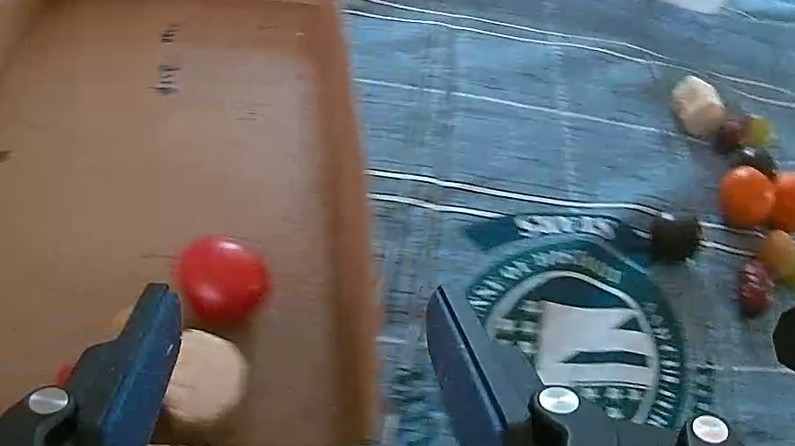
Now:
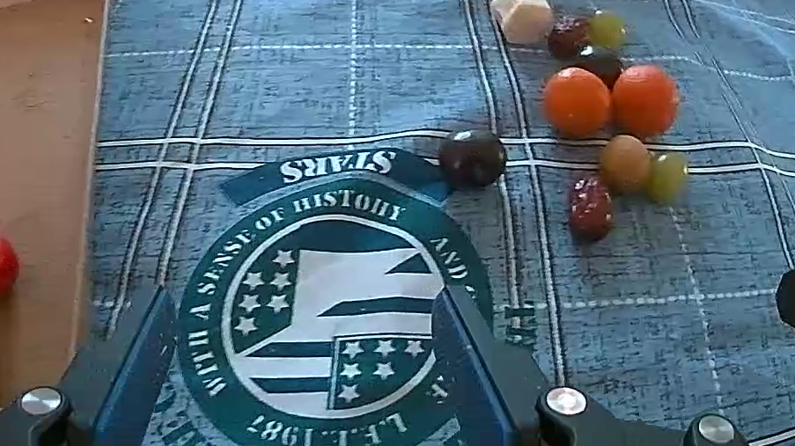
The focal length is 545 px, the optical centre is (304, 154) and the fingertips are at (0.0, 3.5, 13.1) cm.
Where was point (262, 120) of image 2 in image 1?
[495, 171]
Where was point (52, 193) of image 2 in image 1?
[283, 212]
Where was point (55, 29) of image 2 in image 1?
[262, 34]
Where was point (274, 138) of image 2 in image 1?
[507, 191]
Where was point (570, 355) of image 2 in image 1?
[736, 409]
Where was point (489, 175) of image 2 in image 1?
[686, 252]
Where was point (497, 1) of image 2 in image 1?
[680, 92]
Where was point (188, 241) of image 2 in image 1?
[441, 281]
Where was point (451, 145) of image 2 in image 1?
[663, 223]
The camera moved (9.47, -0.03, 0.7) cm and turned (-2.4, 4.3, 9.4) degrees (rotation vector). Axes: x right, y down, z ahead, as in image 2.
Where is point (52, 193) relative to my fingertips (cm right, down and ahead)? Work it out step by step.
Same point in image 1: (283, 212)
Lens distortion: too large to triangulate
Depth ~ 23.0 cm
Right of the camera ~ -11.5 cm
Down from the camera ~ 1.8 cm
From the fingertips = (right, down, depth) - fingertips = (-11.5, 1.8, 23.0) - (0.0, 3.5, 13.1) = (-11.5, -1.7, 9.9) cm
Would the fingertips close on that exact spot? no
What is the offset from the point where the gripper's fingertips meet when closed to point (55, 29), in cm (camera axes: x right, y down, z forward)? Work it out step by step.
Same point in image 1: (262, 34)
Lens distortion: too large to triangulate
Depth ~ 31.1 cm
Right of the camera ~ -15.7 cm
Down from the camera ~ -7.9 cm
From the fingertips = (right, down, depth) - fingertips = (-15.7, -7.9, 31.1) - (0.0, 3.5, 13.1) = (-15.7, -11.4, 18.0) cm
Would the fingertips close on that exact spot? no
